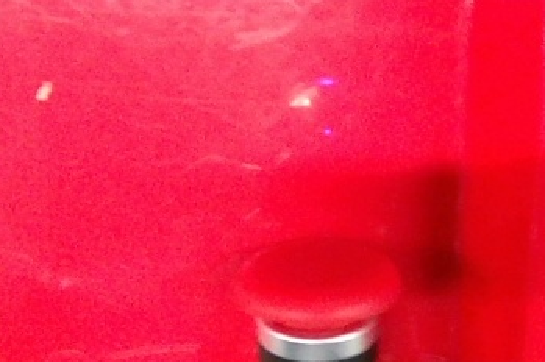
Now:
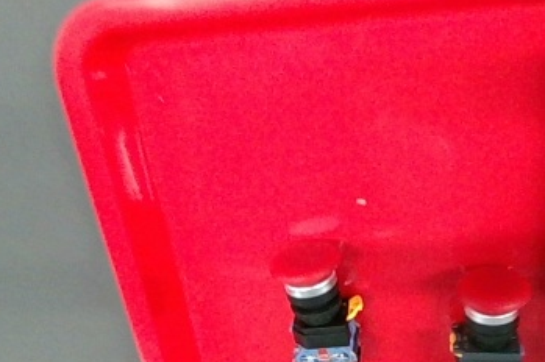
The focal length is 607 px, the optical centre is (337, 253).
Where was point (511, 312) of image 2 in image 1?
[358, 331]
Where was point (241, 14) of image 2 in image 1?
out of view
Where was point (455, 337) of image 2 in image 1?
out of view
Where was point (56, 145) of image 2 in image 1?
out of view
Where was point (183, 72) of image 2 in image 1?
out of view
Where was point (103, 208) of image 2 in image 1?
out of view
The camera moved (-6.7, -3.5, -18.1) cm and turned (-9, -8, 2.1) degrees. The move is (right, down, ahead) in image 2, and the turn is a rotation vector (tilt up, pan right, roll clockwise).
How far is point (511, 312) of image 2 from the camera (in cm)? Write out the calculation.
Match in image 1: (358, 331)
Lens distortion: small
Corrected for the turn = (358, 331) rotated by (9, 8, -2.1) degrees = (445, 233)
Parallax in y = 233 - 312 = -79 px
Pixels from centre = 233 - 253 = -20 px
Depth = (focal length · move down - pixels from centre · move ahead) / parallax = (607 · (-3.5) - (-20) · (-18.1)) / (-79) = (-2124.5 - 362) / (-79) = -2486.5 / (-79) = 31.5 cm
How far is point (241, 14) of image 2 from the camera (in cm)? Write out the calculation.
Match in image 1: out of view, so can't triangulate
Depth by eye ≈ 27.7 cm
